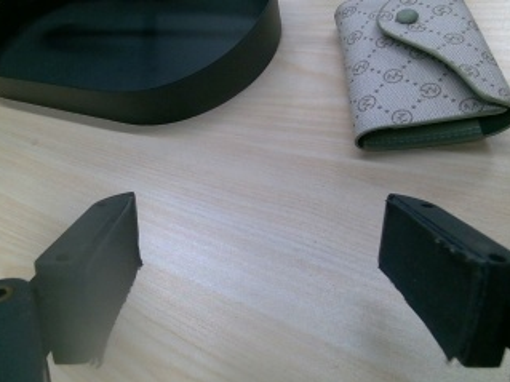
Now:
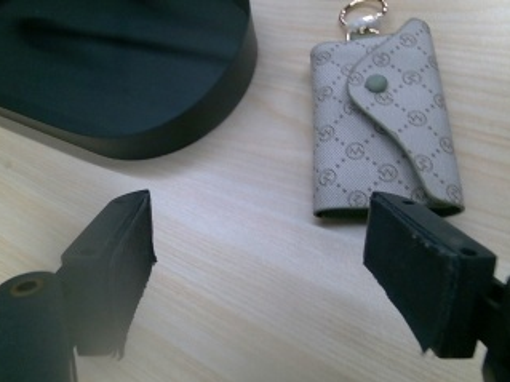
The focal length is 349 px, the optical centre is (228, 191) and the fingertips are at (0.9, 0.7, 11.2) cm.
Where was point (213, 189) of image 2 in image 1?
[244, 139]
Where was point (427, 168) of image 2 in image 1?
[474, 74]
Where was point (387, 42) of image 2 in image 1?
out of view
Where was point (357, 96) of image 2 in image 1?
[389, 28]
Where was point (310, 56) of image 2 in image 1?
[335, 16]
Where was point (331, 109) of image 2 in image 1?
[363, 47]
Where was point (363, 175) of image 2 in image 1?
[405, 94]
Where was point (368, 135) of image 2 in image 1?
[405, 61]
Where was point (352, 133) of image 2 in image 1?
[388, 62]
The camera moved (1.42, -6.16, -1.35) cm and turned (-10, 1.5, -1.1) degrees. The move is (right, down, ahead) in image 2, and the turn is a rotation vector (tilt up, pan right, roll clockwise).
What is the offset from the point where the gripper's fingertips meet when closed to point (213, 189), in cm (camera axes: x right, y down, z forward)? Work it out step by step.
Match in image 1: (244, 139)
Lens distortion: small
Without the rotation = (244, 139) rotated by (10, -1.5, 1.1) degrees = (237, 75)
Disparity in y = 75 - 189 = -114 px
Pixels from centre = 75 - 191 = -116 px
Depth = (focal length * move down - pixels from centre * move ahead) / disparity = (349 * (-6.16) - (-116) * (-1.35)) / (-114) = (-2149.84 - 156.6) / (-114) = -2306.44 / (-114) = 20.2 cm
Right of the camera = (x - centre x) * depth / focal length = (213 - 228) * 20.2 / 349 = -0.9 cm
Down from the camera = (y - centre y) * depth / focal length = (189 - 191) * 20.2 / 349 = -0.1 cm
From the fingertips = (right, down, depth) - fingertips = (-0.9, -0.1, 20.2) - (0.9, 0.7, 11.2) = (-1.8, -0.8, 9.0) cm
Is that point where the fingertips would close? no
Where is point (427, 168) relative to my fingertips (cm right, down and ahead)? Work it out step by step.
Match in image 1: (474, 74)
Lens distortion: small
Without the rotation = (474, 74) rotated by (10, -1.5, 1.1) degrees = (482, 9)
Disparity in y = 9 - 168 = -159 px
Pixels from centre = 9 - 191 = -182 px
Depth = (focal length * move down - pixels from centre * move ahead) / disparity = (349 * (-6.16) - (-182) * (-1.35)) / (-159) = (-2149.84 - 245.7) / (-159) = -2395.54 / (-159) = 15.1 cm
Right of the camera = (x - centre x) * depth / focal length = (427 - 228) * 15.1 / 349 = 8.6 cm
Down from the camera = (y - centre y) * depth / focal length = (168 - 191) * 15.1 / 349 = -1.0 cm
From the fingertips = (right, down, depth) - fingertips = (8.6, -1.0, 15.1) - (0.9, 0.7, 11.2) = (7.7, -1.7, 3.9) cm
Is that point where the fingertips would close? no
